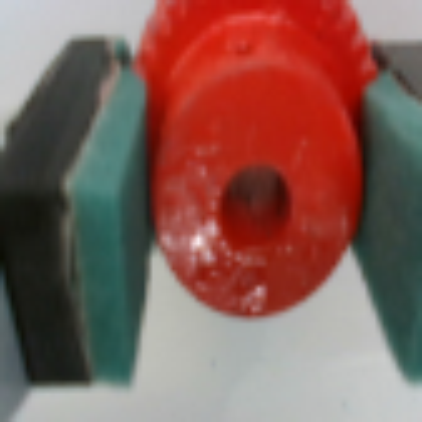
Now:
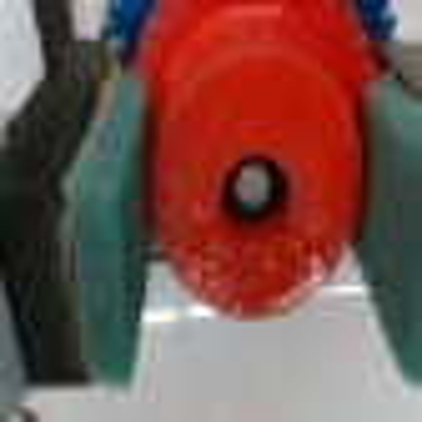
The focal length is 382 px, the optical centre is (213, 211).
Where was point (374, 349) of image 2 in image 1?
out of view
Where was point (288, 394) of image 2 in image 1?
out of view
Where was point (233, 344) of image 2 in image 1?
out of view
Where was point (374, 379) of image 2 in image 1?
out of view
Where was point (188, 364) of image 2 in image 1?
out of view
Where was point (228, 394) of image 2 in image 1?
out of view
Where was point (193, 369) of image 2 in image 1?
out of view
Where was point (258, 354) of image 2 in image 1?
out of view
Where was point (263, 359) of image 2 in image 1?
out of view
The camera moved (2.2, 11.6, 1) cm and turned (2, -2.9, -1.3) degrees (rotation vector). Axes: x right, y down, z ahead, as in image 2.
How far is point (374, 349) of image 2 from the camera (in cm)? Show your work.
In image 1: out of view, so can't triangulate
Depth ≈ 33.3 cm
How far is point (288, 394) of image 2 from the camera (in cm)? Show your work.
In image 1: out of view, so can't triangulate
Depth ≈ 35.0 cm
